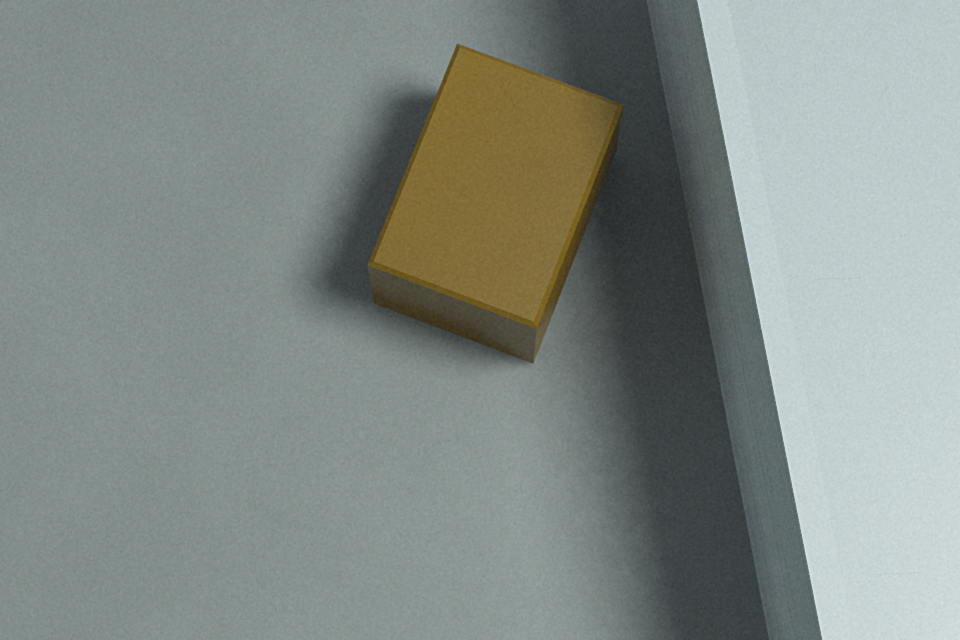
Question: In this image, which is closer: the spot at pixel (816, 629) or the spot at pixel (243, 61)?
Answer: Between the spot at pixel (816, 629) and the spot at pixel (243, 61), the lens is nearest to the spot at pixel (816, 629).

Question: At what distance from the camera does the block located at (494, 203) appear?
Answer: The camera sees the block located at (494, 203) at a depth of 53.3 centimetres.

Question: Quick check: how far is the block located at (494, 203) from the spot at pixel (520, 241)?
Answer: Straight-line distance, the block located at (494, 203) to the spot at pixel (520, 241): 0.9 centimetres.

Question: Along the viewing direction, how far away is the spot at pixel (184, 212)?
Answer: From where the picture was taken, the spot at pixel (184, 212) is about 56.8 centimetres away.

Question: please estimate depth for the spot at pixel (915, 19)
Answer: The spot at pixel (915, 19) lies at roughly 57.3 centimetres from the camera.

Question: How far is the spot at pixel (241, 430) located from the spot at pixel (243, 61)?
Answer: The 3D distance between the spot at pixel (241, 430) and the spot at pixel (243, 61) comes to 7.4 centimetres.

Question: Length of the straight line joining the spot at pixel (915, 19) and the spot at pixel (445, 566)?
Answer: As the crow flies, the spot at pixel (915, 19) to the spot at pixel (445, 566) is 14.2 centimetres.

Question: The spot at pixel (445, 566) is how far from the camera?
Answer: The camera sees the spot at pixel (445, 566) at a depth of 55.4 centimetres.

